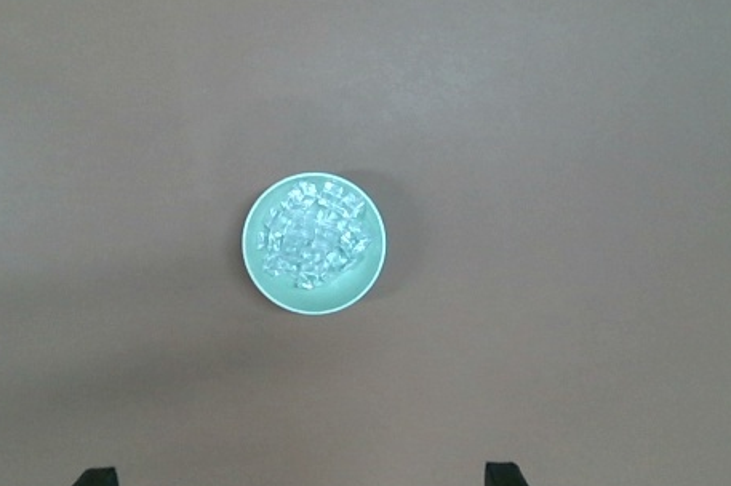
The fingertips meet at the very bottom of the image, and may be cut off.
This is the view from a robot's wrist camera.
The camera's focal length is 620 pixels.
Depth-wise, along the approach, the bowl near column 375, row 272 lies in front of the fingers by 17.1 in.
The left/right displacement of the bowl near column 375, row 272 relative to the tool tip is 1.8 in to the right.
